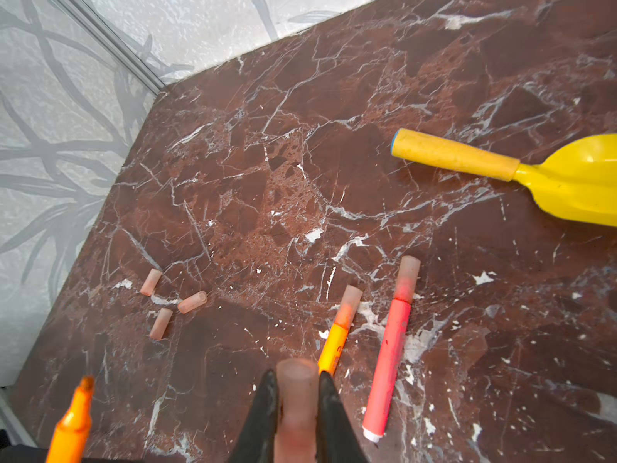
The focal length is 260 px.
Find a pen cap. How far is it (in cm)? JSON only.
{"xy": [409, 262], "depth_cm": 22.5}
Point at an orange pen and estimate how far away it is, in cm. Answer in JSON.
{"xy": [72, 428], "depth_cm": 13.8}
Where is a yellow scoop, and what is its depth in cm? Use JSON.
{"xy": [594, 166], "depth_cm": 19.1}
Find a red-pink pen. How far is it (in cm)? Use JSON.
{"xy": [391, 349], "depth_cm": 20.5}
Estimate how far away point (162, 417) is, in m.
0.299
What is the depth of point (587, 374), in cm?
16.2
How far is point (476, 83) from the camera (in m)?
0.270
